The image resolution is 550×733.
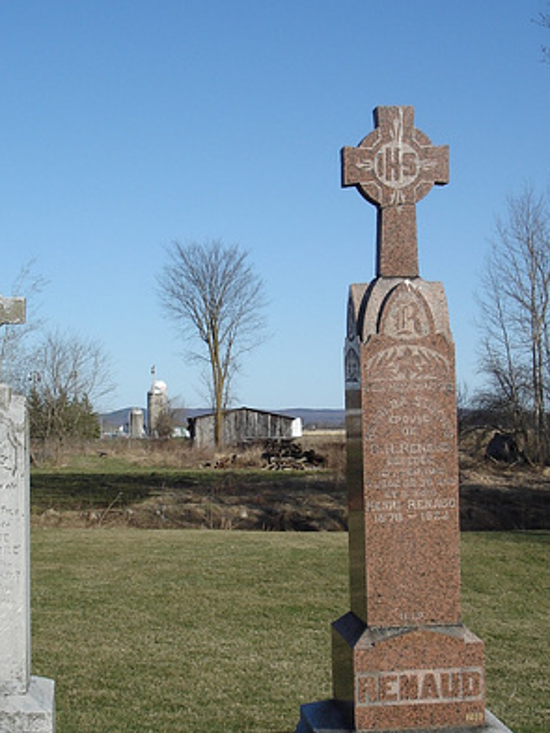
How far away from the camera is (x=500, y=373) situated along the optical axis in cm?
4358

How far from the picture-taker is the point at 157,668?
34.7 feet

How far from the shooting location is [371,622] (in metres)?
4.26

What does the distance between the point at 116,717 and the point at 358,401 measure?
536cm

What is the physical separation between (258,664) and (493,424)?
3461 centimetres

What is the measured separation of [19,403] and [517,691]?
25.0ft

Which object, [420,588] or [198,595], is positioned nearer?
[420,588]

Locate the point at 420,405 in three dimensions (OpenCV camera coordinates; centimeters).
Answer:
(64, 17, 433)

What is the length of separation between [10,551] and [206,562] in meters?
13.5

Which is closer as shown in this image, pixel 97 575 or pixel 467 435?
pixel 97 575

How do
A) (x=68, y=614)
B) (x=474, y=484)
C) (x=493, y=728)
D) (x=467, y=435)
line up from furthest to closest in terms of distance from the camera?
(x=467, y=435) > (x=474, y=484) > (x=68, y=614) > (x=493, y=728)

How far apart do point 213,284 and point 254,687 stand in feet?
151

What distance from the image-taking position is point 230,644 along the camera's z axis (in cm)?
1201

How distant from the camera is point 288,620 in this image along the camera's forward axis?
1357 centimetres

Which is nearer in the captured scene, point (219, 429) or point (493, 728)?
point (493, 728)

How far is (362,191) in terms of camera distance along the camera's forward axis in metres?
4.61

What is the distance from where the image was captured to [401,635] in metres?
4.21

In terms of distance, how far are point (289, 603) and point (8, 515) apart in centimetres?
1084

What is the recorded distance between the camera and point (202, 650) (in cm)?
1162

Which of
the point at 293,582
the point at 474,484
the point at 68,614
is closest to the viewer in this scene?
the point at 68,614

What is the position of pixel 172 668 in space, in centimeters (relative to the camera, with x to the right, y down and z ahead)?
(-113, 335, 1062)

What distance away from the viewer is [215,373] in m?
52.8

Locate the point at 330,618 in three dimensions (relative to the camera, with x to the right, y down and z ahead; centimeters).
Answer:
(80, 359, 1381)
